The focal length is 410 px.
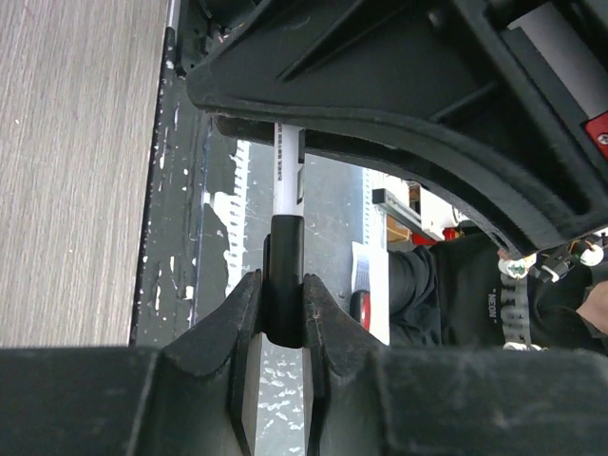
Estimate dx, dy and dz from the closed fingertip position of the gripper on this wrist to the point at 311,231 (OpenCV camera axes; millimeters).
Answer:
(19, -14, 437)

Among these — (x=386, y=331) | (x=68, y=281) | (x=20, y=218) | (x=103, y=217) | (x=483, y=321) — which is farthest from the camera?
(x=483, y=321)

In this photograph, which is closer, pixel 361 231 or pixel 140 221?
pixel 140 221

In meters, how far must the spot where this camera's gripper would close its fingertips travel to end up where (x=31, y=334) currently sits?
0.208

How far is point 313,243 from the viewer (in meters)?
0.591

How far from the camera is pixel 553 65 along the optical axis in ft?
0.295

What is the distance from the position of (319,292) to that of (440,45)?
2.89 inches

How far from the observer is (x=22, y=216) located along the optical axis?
0.260 meters

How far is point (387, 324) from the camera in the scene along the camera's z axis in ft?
2.500

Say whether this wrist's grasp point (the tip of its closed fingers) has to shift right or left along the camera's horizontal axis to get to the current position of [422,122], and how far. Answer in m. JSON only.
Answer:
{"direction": "right", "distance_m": 0.038}

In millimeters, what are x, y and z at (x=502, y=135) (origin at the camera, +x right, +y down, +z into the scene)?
(47, -22, 100)

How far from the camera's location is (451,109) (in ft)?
0.333

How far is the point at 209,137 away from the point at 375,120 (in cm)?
33.7

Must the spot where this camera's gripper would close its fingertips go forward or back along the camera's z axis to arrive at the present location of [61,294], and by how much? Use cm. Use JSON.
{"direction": "forward", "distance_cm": 12.9}

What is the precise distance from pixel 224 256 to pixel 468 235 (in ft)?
3.165

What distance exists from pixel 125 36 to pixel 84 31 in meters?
0.040

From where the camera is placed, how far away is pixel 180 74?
1.290 ft

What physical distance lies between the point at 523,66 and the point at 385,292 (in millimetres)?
712

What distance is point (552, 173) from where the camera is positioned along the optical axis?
0.296ft

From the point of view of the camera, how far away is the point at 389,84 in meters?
0.112

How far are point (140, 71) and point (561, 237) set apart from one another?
0.358m

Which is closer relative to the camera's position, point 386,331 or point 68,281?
point 68,281

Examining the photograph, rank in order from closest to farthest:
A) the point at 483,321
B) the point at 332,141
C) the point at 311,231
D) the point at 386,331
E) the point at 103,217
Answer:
1. the point at 332,141
2. the point at 103,217
3. the point at 311,231
4. the point at 386,331
5. the point at 483,321

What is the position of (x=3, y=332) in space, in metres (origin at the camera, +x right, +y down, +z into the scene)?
(-0.187, 0.065, 0.244)

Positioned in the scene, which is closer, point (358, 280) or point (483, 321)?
point (358, 280)

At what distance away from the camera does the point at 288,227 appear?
128 mm

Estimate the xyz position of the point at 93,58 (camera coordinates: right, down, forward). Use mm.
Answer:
(-166, -133, 314)
